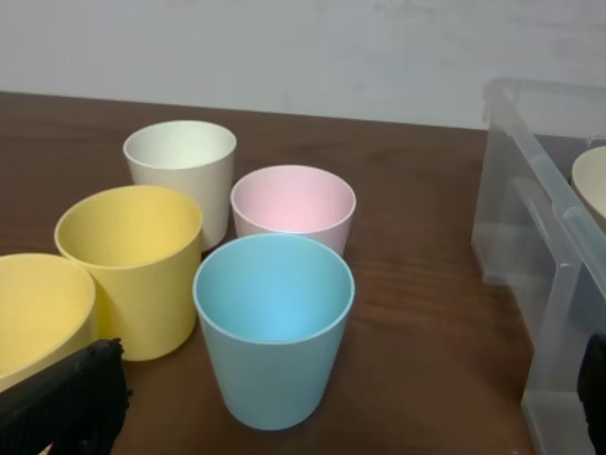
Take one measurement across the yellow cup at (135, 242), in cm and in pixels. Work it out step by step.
True span ≈ 10.1 cm
Opposite edges: (109, 190), (184, 339)
Apparent span = √((184 − 109)² + (339 − 190)²) = 167 px
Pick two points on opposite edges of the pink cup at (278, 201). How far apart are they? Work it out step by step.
True span ≈ 7.6 cm
Opposite edges: (232, 193), (351, 214)
Apparent span = √((351 − 232)² + (214 − 193)²) = 121 px
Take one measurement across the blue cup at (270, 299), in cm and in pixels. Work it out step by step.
True span ≈ 10.0 cm
Opposite edges: (233, 416), (291, 234)
Apparent span = √((291 − 233)² + (416 − 234)²) = 191 px
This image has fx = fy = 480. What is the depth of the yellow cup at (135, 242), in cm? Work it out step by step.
Distance = focal length × true span ÷ apparent span = 480 × 10.1 ÷ 167 = 29.0 cm
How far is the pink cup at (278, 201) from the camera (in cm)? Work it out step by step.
Distance = focal length × true span ÷ apparent span = 480 × 7.6 ÷ 121 = 30.1 cm
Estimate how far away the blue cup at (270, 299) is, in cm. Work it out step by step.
Distance = focal length × true span ÷ apparent span = 480 × 10.0 ÷ 191 = 25.1 cm
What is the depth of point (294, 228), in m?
0.34
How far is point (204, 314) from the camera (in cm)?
20.4
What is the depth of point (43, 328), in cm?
24.1
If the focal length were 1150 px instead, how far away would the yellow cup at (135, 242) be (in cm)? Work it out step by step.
Distance = focal length × true span ÷ apparent span = 1150 × 10.1 ÷ 167 = 69.6 cm
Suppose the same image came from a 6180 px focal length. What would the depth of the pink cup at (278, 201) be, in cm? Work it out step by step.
Distance = focal length × true span ÷ apparent span = 6180 × 7.6 ÷ 121 = 388.2 cm
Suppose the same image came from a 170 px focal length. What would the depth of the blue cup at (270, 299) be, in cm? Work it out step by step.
Distance = focal length × true span ÷ apparent span = 170 × 10.0 ÷ 191 = 8.9 cm
